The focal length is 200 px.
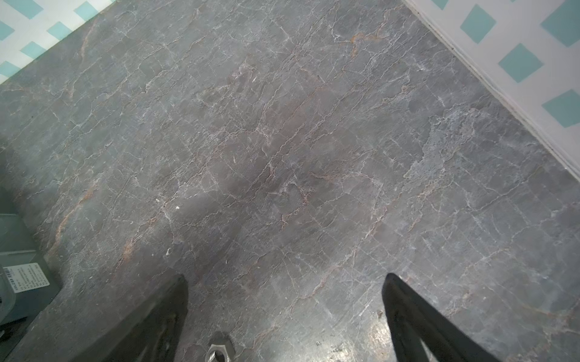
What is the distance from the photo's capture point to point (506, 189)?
0.184 m

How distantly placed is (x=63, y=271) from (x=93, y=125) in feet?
0.608

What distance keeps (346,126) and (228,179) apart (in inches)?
5.69

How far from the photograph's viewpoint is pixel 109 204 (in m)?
0.260

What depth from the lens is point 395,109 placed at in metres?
0.217

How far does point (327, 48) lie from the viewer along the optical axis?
9.74 inches

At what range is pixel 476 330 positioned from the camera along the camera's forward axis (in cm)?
16.7

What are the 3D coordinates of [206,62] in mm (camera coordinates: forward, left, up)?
(277, 107, 141)

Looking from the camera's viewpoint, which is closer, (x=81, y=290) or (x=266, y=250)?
(x=266, y=250)

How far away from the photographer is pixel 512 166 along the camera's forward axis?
0.612 feet

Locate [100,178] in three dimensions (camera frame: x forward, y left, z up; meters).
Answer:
(0.271, 0.247, -0.007)

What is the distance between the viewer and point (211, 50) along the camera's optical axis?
28.1 centimetres

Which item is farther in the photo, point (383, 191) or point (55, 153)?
point (55, 153)

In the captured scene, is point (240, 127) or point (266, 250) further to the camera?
point (240, 127)

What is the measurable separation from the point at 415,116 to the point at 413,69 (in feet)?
0.174

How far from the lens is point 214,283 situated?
215 mm
